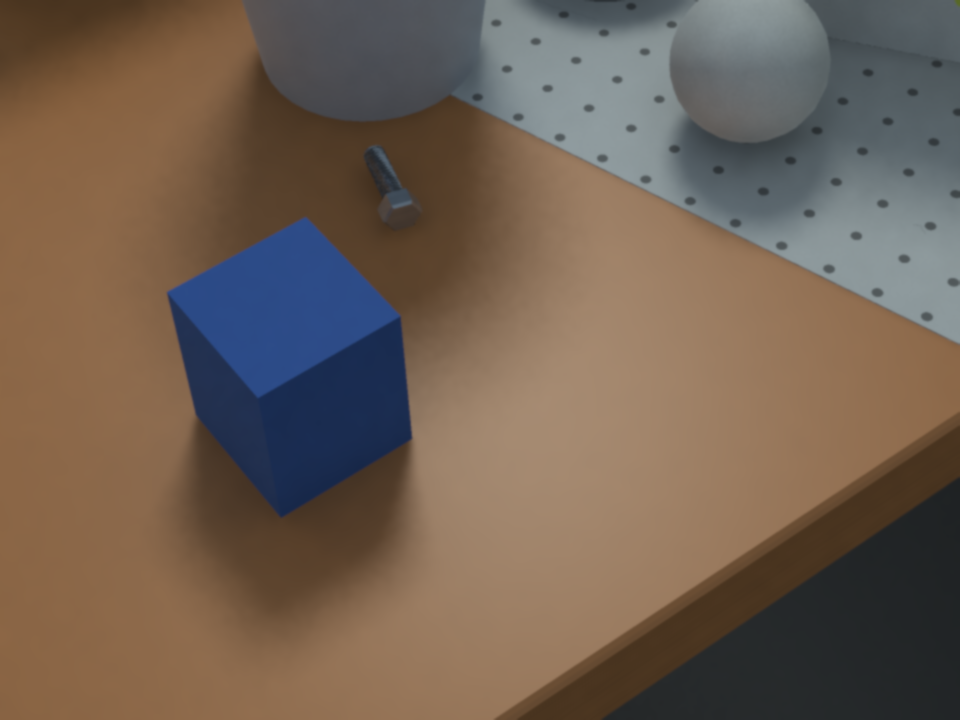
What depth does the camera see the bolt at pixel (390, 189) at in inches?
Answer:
19.6
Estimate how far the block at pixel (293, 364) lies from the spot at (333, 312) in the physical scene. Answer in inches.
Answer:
0.6
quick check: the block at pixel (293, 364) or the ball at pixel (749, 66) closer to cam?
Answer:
block
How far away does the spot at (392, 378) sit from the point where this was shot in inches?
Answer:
17.2
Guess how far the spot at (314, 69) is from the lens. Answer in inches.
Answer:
20.1
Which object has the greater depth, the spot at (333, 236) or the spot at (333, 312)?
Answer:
spot at (333, 236)
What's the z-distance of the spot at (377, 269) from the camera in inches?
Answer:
19.3
